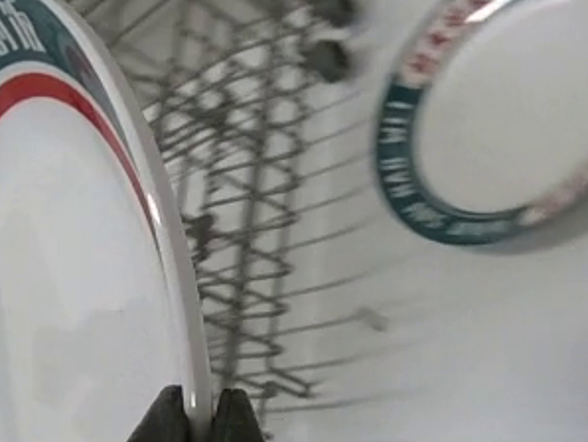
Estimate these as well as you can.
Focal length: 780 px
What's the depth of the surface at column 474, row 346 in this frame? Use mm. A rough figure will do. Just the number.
446
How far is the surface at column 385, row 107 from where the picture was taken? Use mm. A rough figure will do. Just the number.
549
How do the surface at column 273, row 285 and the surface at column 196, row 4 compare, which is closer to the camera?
surface at column 273, row 285
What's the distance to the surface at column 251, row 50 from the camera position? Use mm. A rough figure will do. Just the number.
708
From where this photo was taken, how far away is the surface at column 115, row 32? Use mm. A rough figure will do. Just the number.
747
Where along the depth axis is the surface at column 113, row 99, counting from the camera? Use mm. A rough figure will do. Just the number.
148
